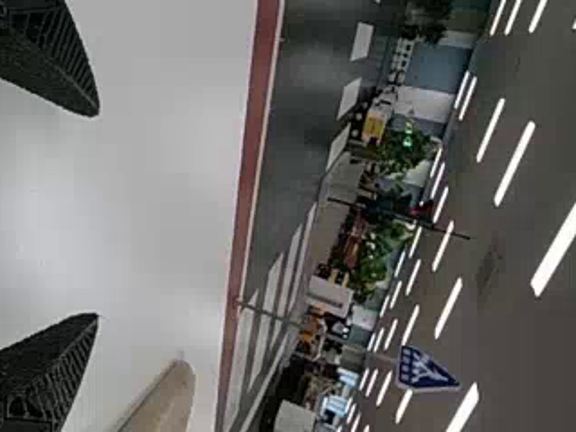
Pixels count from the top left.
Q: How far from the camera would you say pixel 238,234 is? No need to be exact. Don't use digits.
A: three hundred sixteen centimetres
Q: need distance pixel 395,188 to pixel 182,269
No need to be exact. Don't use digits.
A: one thousand sixteen centimetres
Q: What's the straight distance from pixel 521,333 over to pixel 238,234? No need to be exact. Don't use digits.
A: two hundred ninety-nine centimetres
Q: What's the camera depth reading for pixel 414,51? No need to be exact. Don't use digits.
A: one thousand one hundred eight centimetres
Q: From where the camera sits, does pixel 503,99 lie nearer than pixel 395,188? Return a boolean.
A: true
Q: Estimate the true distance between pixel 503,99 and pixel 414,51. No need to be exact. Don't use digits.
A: four hundred forty-three centimetres
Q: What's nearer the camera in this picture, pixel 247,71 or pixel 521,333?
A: pixel 247,71
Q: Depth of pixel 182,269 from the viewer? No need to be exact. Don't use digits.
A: forty-three centimetres
